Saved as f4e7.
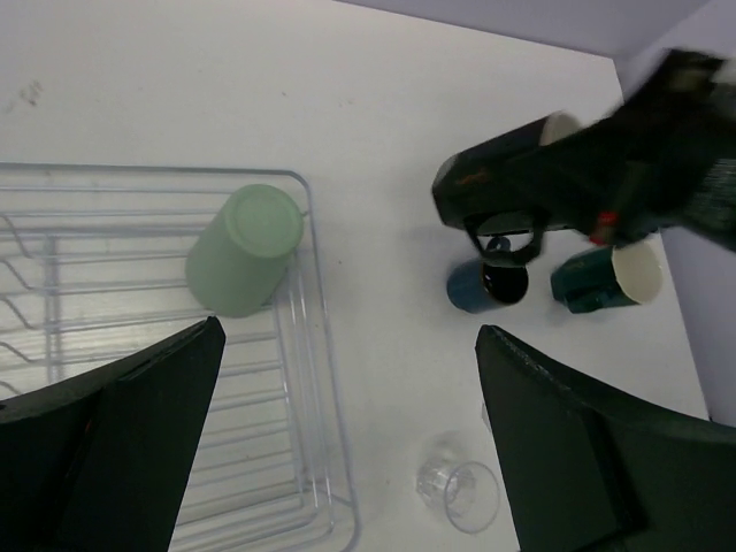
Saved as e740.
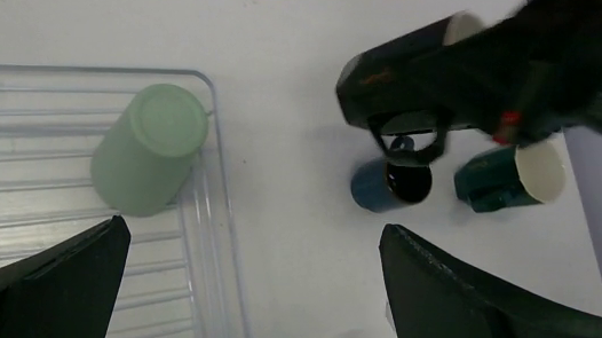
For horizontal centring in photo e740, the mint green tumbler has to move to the right.
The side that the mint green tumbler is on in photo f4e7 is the left.
